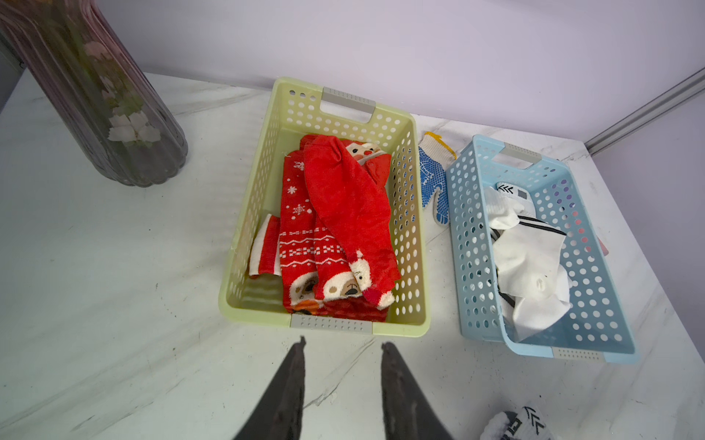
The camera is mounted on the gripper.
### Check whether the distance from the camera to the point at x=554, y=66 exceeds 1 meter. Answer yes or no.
no

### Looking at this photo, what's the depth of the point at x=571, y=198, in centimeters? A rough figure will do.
about 42 centimeters

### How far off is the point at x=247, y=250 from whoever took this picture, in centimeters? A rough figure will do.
about 29 centimeters

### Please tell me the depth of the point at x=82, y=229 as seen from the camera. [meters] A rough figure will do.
about 0.28 meters

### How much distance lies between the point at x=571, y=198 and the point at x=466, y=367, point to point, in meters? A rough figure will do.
about 0.33 meters

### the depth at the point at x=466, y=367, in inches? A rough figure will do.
about 13 inches

